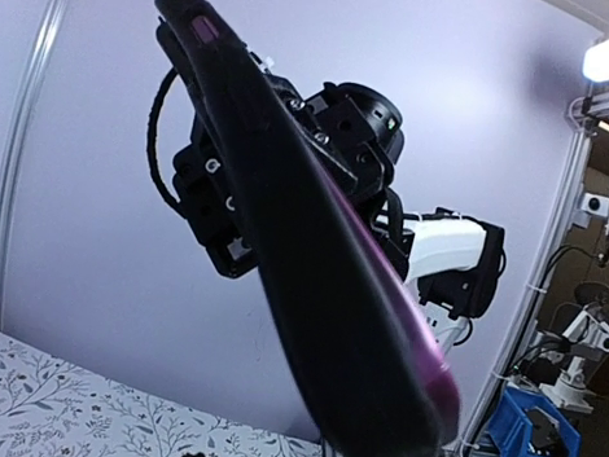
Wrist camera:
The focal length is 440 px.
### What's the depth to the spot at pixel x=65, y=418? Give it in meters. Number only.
0.571

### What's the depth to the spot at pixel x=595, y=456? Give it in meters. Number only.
2.408

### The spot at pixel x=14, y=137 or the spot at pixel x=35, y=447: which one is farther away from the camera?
spot at pixel x=14, y=137

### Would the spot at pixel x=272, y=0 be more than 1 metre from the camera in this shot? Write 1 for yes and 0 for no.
0

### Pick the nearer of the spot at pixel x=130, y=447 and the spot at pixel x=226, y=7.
spot at pixel x=130, y=447

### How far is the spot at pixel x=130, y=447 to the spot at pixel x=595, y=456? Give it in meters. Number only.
3.269

